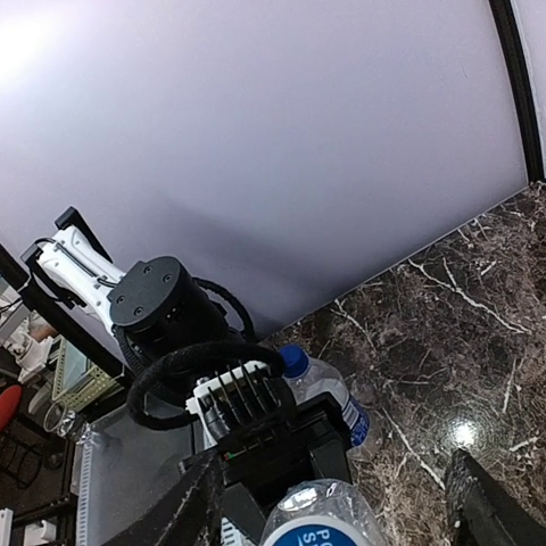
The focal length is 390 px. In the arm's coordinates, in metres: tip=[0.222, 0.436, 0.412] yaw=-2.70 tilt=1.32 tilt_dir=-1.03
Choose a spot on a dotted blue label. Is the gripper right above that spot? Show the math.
Dotted blue label: pixel (309, 531)
Going straight down, the gripper lands: below the picture
Offset right in the picture ~ -0.010 m
Offset up in the picture ~ -0.014 m (as if seen from straight overhead; perspective puts the point's pixel above the landing spot)
Picture right, in the arm's axes = (cos(yaw), sin(yaw)) = (cos(-2.70), sin(-2.70)) = (-0.904, -0.427)
Picture up, in the arm's axes = (-sin(yaw), cos(yaw)) = (0.427, -0.904)
Move = offset right * picture right + offset up * picture up = -0.010 * (-0.904, -0.427) + (-0.014) * (0.427, -0.904) = (0.003, 0.017) m
Target = tip + move = (0.222, 0.436) + (0.003, 0.017) = (0.225, 0.453) m
Distance to move = sqrt(0.003**2 + 0.017**2) = 0.017 m
Lined up (within 0.02 m)? 0.017 < 0.02, so yes
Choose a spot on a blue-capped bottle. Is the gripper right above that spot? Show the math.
Blue-capped bottle: pixel (309, 375)
Going straight down, the gripper lands: below the picture
Offset right in the picture ~ -0.103 m
Offset up in the picture ~ 0.182 m
Picture right, in the arm's axes = (cos(yaw), sin(yaw)) = (cos(-2.70), sin(-2.70)) = (-0.904, -0.427)
Picture up, in the arm's axes = (-sin(yaw), cos(yaw)) = (0.427, -0.904)
Move = offset right * picture right + offset up * picture up = -0.103 * (-0.904, -0.427) + 0.182 * (0.427, -0.904) = (0.171, -0.121) m
Target = tip + move = (0.222, 0.436) + (0.171, -0.121) = (0.393, 0.315) m
Distance to move = sqrt(0.171**2 + (-0.121)**2) = 0.209 m
Lined up (within 0.02 m)? 0.209 >= 0.02, so no
